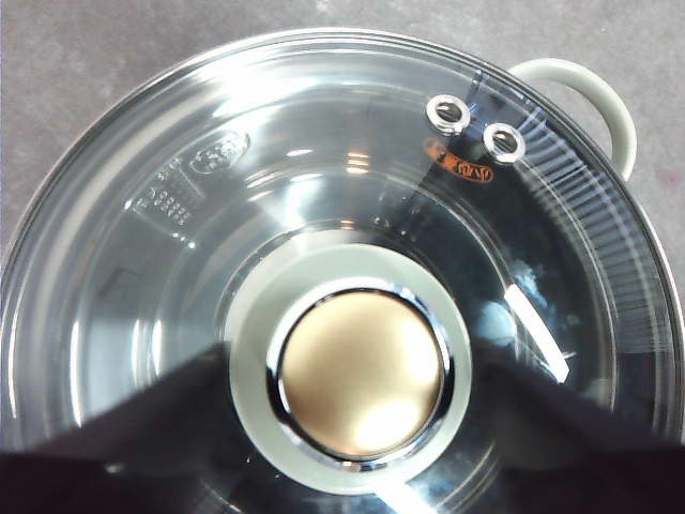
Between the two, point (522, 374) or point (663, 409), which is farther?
point (663, 409)

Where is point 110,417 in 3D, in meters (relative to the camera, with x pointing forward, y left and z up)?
(0.090, 0.044, -0.030)

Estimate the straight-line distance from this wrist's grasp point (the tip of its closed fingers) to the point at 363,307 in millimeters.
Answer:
19

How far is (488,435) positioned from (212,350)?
74 mm

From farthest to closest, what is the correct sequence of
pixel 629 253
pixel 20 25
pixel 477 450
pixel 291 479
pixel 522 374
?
pixel 20 25 > pixel 629 253 > pixel 477 450 > pixel 291 479 > pixel 522 374

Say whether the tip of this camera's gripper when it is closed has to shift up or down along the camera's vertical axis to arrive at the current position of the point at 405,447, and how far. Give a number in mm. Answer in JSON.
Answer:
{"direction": "down", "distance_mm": 19}

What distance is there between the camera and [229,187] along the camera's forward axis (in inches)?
6.71

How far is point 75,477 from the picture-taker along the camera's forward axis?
0.07 meters

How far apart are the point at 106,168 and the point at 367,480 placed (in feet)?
0.39

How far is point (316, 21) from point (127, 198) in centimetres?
24.2

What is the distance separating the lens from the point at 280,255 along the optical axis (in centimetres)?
15.9

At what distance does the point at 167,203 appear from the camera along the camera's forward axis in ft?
0.54

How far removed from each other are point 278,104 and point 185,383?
0.10 metres

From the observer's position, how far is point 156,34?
0.34 meters

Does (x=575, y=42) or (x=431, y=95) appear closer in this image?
(x=431, y=95)

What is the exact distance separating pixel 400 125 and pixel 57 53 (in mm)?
285

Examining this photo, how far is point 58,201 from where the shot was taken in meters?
0.15

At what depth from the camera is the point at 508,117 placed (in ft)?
0.59

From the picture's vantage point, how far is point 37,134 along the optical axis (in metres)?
0.33

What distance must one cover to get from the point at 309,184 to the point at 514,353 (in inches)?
3.71

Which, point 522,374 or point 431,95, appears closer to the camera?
point 522,374

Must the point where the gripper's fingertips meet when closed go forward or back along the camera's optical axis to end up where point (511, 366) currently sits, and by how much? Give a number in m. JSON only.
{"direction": "back", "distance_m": 0.021}

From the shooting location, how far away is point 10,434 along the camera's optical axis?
139 millimetres

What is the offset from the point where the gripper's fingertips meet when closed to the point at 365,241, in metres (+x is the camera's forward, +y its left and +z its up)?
(0.037, -0.005, 0.033)

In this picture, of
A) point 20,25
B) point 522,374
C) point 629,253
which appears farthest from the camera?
point 20,25

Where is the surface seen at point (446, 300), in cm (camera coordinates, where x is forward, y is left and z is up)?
(13.3, -2.6, -1.2)

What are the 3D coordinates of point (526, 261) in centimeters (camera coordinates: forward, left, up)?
(17.5, -6.3, -0.2)
